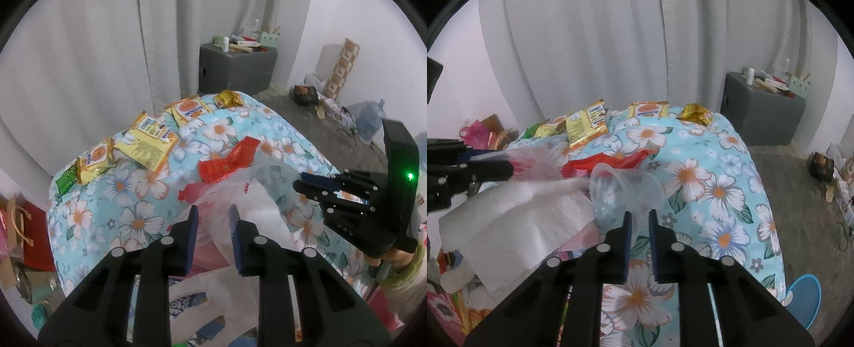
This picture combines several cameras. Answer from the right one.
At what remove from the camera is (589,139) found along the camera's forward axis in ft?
0.935

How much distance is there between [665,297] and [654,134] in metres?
0.227

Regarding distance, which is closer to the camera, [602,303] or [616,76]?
[602,303]

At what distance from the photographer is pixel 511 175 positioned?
0.366ft

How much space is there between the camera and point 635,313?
11.8cm

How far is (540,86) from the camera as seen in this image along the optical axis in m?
0.836

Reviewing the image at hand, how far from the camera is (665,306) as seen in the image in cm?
12.1

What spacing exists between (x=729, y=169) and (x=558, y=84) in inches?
42.20

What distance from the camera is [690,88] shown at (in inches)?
33.41

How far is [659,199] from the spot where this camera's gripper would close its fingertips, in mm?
72

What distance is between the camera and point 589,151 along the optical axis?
0.263 metres

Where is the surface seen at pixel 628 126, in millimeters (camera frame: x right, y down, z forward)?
(-20, -92, 286)

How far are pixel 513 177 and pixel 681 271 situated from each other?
147 mm

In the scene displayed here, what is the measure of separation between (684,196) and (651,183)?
44mm

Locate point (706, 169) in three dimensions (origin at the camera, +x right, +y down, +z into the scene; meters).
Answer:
(0.095, -0.011, 0.220)

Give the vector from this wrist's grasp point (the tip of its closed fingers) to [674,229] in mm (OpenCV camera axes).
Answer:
(37, 21, 44)

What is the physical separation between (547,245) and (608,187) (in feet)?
0.311

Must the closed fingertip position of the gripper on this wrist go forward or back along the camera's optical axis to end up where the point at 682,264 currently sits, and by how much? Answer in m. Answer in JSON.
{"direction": "back", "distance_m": 0.061}

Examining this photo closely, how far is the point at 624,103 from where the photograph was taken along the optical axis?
96.6 cm

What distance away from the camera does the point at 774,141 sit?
0.889 m

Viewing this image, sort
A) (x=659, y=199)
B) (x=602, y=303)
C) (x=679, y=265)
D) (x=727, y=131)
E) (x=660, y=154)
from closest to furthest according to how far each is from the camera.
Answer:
(x=679, y=265), (x=602, y=303), (x=659, y=199), (x=660, y=154), (x=727, y=131)

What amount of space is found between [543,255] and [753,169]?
0.292 meters

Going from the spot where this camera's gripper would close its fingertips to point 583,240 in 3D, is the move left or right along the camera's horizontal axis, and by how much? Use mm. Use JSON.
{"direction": "left", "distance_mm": 58}

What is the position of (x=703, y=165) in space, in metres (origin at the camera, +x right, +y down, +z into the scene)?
(0.091, -0.017, 0.224)

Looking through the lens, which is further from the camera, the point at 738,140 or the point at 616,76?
the point at 616,76

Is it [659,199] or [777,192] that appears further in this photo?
[777,192]

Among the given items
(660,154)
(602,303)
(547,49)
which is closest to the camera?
(602,303)
